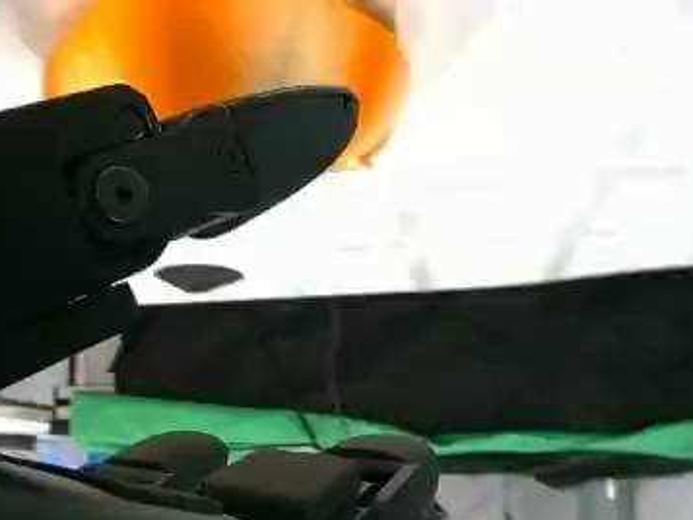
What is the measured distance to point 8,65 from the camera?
23.3 cm

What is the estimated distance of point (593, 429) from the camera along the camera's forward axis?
842 mm

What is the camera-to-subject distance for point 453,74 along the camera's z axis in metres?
0.256

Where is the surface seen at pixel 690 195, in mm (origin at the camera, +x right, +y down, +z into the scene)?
(161, -30, 377)

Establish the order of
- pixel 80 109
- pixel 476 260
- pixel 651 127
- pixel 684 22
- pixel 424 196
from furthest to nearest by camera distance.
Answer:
pixel 476 260 → pixel 424 196 → pixel 651 127 → pixel 684 22 → pixel 80 109

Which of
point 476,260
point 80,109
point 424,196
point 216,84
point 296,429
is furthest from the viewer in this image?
point 296,429

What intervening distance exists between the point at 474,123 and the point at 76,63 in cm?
14.9

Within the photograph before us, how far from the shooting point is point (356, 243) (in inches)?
17.55

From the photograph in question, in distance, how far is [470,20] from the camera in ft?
0.738

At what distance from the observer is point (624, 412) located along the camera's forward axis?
840mm

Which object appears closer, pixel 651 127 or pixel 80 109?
pixel 80 109

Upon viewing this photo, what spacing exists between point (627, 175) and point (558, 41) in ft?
0.433

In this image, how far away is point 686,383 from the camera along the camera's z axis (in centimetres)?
83.1

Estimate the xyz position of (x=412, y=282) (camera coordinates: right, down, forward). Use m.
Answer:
(0.045, 0.017, 0.541)

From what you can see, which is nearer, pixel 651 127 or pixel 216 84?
pixel 216 84

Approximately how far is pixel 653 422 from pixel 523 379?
14.2cm

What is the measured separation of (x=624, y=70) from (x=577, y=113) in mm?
32

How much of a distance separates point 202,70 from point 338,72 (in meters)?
0.035

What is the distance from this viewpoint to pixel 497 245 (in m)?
0.454

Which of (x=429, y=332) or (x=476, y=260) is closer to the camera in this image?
(x=476, y=260)

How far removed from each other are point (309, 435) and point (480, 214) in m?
0.509

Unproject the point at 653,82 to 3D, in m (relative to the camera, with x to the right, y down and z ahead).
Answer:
(0.101, -0.058, 0.267)

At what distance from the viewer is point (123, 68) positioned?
195 mm
